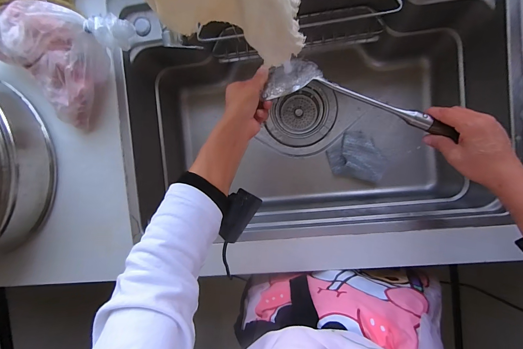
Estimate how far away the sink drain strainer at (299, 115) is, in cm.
70.5
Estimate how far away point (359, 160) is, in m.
0.640
